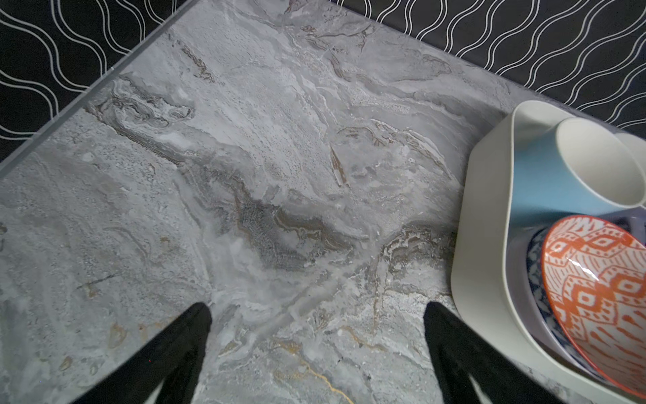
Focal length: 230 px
Let me check the distance from point column 88, row 333 to point column 247, row 173. Answer in m. Answer in JSON. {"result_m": 0.178}
If I'm looking through this camera, how far away is point column 103, row 214 (m)? Answer in JSON. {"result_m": 0.215}
I'd like the distance from the camera to point column 216, row 199. Answer in m. Answer in JSON. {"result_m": 0.238}
In the actual world, point column 216, row 199 is how far from point column 408, row 79 (m)? Answer in JSON. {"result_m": 0.325}
What is the distance between the camera and point column 408, row 79 (m)? Answer in JSON. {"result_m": 0.357}
Along the viewing direction, how far away is point column 88, row 333 (m)? Answer in JSON. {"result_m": 0.180}
